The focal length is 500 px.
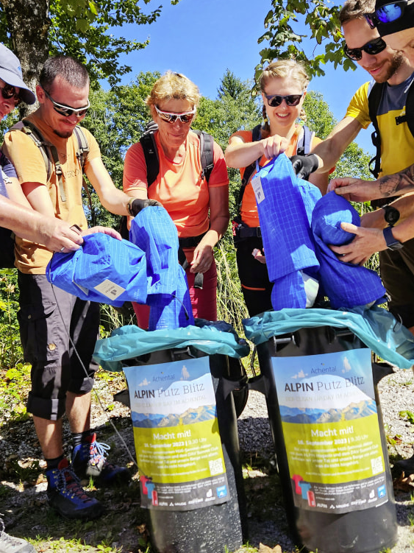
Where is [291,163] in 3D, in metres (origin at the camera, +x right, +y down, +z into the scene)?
(0.41, -0.55, 2.40)

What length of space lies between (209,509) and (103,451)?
1210mm

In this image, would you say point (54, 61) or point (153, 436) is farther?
point (54, 61)

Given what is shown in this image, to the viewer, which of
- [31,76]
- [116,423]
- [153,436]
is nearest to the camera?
[153,436]

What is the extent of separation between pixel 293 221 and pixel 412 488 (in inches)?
59.1

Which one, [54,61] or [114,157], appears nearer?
[54,61]

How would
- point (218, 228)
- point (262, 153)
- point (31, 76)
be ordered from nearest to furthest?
point (262, 153)
point (218, 228)
point (31, 76)

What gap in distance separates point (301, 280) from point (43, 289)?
135cm

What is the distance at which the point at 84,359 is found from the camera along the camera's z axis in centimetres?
287

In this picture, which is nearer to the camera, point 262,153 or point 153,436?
point 153,436

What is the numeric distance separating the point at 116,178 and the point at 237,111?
1749 centimetres

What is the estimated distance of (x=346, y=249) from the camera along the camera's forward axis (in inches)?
84.6

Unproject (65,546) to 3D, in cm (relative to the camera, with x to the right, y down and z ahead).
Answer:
(-66, 125, 235)

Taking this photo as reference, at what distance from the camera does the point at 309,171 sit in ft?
7.99

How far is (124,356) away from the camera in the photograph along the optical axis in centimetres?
209

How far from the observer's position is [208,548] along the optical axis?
212 cm

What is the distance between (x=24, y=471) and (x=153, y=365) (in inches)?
74.6

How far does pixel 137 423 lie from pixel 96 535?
0.74m

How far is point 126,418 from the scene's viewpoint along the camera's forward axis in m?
3.95

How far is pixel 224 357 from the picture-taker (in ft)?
7.37

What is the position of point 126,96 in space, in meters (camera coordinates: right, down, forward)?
(-3.71, -8.32, 22.85)

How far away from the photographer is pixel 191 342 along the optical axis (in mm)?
2072

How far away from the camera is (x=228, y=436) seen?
7.19 feet
